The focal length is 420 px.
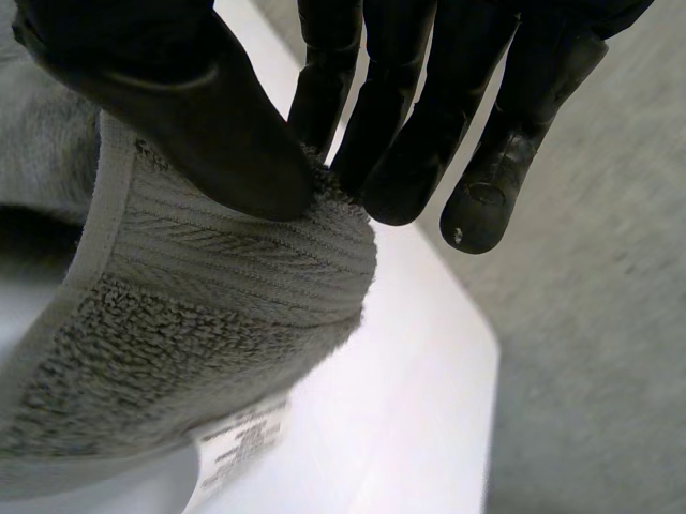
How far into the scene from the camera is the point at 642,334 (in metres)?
0.593

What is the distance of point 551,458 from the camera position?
2.292 feet

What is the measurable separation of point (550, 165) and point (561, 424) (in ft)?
1.361

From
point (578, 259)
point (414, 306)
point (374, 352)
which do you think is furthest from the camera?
point (578, 259)

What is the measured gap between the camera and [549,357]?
0.653 metres

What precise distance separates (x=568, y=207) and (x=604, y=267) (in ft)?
0.325

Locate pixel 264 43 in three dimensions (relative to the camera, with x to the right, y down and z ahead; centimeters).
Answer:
(-11.0, -30.8, 61.4)

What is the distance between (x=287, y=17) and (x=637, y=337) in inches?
27.98

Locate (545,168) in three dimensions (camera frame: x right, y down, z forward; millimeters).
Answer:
(286, -118, 583)

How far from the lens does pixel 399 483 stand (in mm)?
300

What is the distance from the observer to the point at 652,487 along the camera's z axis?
2.127 feet

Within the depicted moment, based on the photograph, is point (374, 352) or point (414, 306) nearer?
point (374, 352)

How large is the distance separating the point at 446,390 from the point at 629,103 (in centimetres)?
42.8

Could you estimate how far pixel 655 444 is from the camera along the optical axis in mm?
628

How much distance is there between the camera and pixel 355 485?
0.872 feet

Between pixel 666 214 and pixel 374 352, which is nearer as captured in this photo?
pixel 374 352

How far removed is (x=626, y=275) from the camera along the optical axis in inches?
22.86
